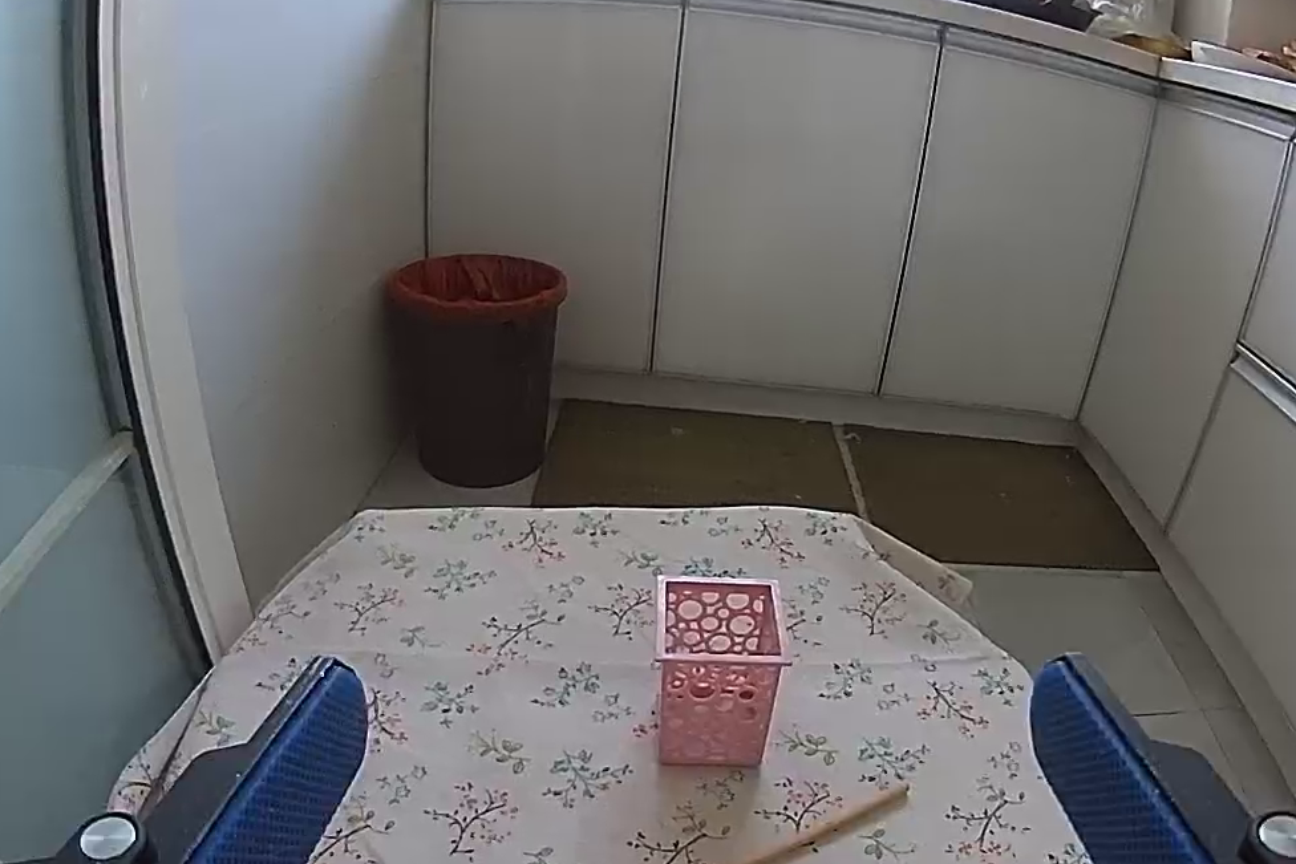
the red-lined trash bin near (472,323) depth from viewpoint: 107 cm
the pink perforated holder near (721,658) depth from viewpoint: 45 cm
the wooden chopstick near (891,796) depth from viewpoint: 48 cm
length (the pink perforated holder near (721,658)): 12 cm
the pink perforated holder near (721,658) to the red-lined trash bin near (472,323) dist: 75 cm
